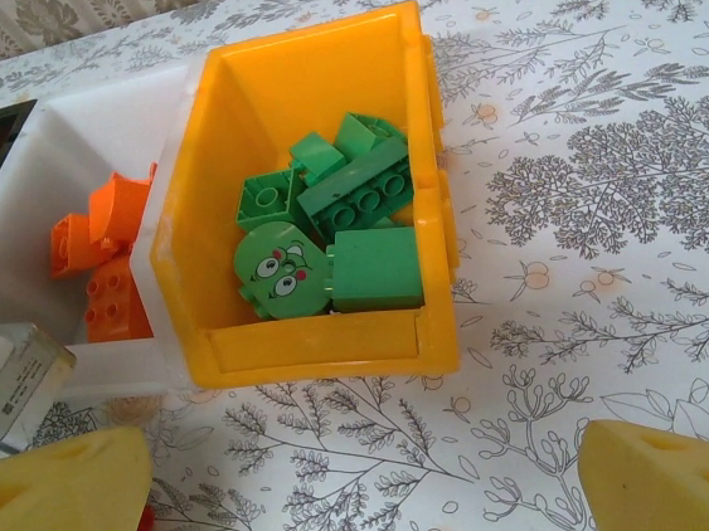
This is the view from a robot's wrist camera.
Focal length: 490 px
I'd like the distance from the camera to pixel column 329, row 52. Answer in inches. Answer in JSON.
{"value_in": 10.3}
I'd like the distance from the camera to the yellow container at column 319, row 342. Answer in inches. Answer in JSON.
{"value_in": 8.1}
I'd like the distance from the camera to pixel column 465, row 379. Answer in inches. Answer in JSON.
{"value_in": 8.7}
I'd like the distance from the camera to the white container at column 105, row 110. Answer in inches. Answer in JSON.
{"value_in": 11.8}
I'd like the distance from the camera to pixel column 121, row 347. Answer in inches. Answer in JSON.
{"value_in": 9.1}
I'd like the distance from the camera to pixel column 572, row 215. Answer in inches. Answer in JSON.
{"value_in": 9.8}
